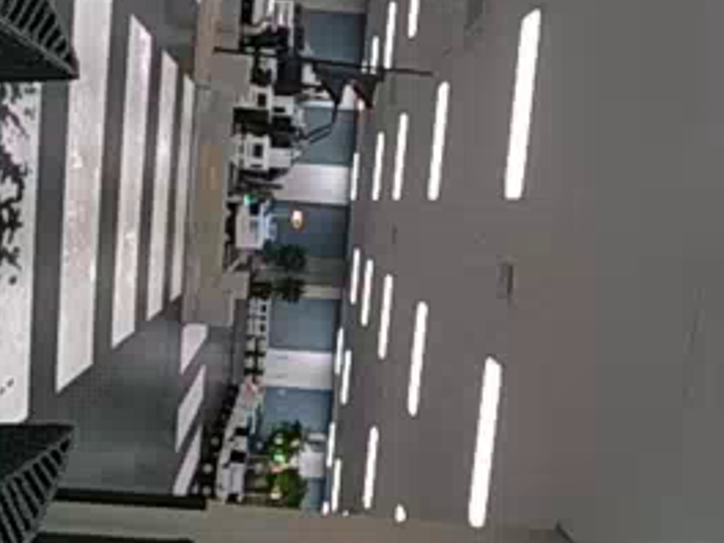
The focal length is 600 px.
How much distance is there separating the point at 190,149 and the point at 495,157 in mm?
3190

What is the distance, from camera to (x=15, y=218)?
7.761 feet

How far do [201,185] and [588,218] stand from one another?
4.678 metres

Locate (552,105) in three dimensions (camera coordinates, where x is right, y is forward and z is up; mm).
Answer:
(1156, 3752, 1024)

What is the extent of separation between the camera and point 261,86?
341.82 inches

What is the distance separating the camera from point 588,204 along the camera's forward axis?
3.224 meters

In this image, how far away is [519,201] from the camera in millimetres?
4162

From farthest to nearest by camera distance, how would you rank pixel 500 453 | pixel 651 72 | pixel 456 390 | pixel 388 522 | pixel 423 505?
pixel 423 505, pixel 456 390, pixel 500 453, pixel 388 522, pixel 651 72

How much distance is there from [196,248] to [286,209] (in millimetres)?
7874

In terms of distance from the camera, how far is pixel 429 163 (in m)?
6.885

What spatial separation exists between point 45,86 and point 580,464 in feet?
10.268

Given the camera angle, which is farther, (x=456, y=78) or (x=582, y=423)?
(x=456, y=78)

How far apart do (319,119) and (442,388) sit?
31.517ft

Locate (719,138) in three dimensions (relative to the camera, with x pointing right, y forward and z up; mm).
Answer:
(1285, 2271, 485)

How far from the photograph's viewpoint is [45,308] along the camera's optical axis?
9.078 ft

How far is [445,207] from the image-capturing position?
237.77 inches

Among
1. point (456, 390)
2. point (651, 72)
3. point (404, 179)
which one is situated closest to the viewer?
point (651, 72)

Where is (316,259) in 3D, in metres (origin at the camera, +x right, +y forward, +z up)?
(-1.134, 14.426, 0.309)

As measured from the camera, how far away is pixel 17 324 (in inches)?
97.49

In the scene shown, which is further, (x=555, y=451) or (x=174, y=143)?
(x=174, y=143)

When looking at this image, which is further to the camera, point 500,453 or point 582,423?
point 500,453

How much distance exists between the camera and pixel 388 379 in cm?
821.8

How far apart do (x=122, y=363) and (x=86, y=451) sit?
0.793m
